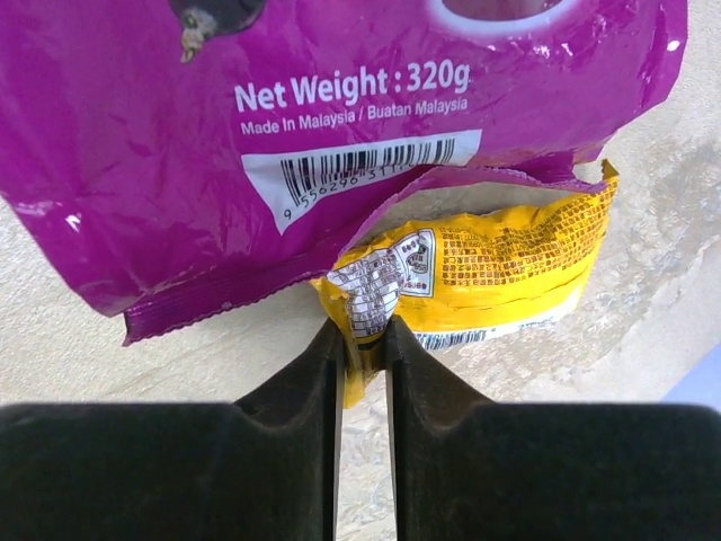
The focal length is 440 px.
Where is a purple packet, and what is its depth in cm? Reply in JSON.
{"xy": [198, 149], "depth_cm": 6.9}
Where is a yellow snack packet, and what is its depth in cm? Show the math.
Pixel: (466, 278)
Opposite edges: (451, 217), (500, 335)
Span in pixels = sqrt((500 - 451)^2 + (335 - 217)^2) = 128 px
True span ≈ 4.4 cm
Distance = focal length * true span / span in pixels = 440 * 4.4 / 128 = 15.1 cm
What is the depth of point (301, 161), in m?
0.084
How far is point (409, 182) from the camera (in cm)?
10.6
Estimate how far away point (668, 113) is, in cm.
17.7
